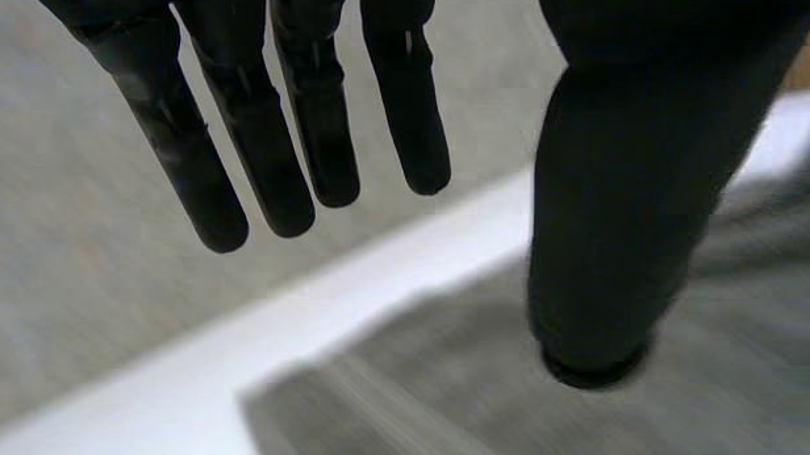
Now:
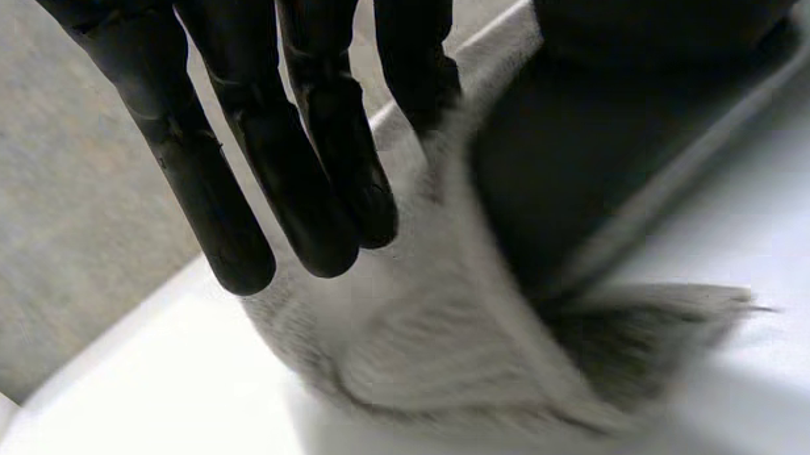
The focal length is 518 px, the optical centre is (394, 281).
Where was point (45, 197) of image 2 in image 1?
[26, 285]
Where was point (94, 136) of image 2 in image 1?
[88, 241]
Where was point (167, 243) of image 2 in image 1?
[125, 343]
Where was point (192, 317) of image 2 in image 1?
[136, 427]
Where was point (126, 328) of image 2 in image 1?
[66, 416]
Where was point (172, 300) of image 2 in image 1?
[118, 401]
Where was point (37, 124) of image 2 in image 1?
[41, 223]
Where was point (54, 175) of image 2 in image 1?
[41, 268]
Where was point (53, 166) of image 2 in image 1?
[43, 260]
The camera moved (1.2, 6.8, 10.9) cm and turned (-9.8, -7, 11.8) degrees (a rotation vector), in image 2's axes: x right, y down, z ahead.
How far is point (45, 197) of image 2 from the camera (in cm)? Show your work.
Same point in image 1: (26, 285)
Lens distortion: small
Without the rotation = (26, 285) rotated by (9.8, 7, -11.8) degrees = (112, 263)
Disparity in x = 112 - 45 = 67 px
Pixels from centre = 112 - 394 = -282 px
Depth = (focal length * move right - pixels from centre * move ahead) / disparity = (518 * 1.2 - (-282) * 10.9) / 67 = (621.6 - (-3073.8)) / 67 = 3695.4 / 67 = 55.2 cm
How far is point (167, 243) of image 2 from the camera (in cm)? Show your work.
Same point in image 1: (125, 343)
Lens distortion: small
Without the rotation = (125, 343) rotated by (9.8, 7, -11.8) degrees = (212, 298)
Disparity in y = 298 - 243 = 55 px
Pixels from centre = 298 - 281 = 17 px
Depth = (focal length * move down - pixels from centre * move ahead) / disparity = (518 * 6.8 - 17 * 10.9) / 55 = (3522.4 - 185.3) / 55 = 3337.1 / 55 = 60.7 cm
